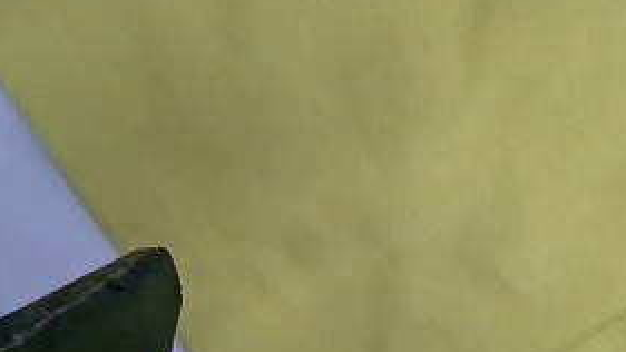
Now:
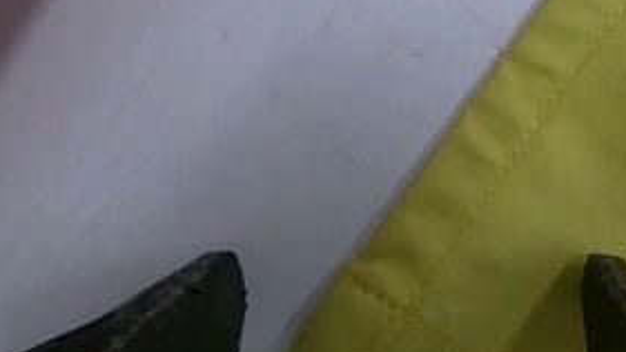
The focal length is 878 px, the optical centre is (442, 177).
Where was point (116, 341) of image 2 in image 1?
on the gripper
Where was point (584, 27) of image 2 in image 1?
out of view
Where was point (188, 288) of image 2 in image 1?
on the gripper
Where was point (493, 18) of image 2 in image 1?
out of view
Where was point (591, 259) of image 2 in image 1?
on the gripper
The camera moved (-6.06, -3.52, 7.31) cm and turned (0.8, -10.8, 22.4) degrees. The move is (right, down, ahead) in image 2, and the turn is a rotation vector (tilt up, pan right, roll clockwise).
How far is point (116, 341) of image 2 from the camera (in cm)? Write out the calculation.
Match in image 1: it moves with the camera, so can't triangulate
Depth by eye ≈ 10.2 cm
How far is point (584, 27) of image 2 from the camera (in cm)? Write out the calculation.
Match in image 1: out of view, so can't triangulate
Depth by eye ≈ 14.6 cm
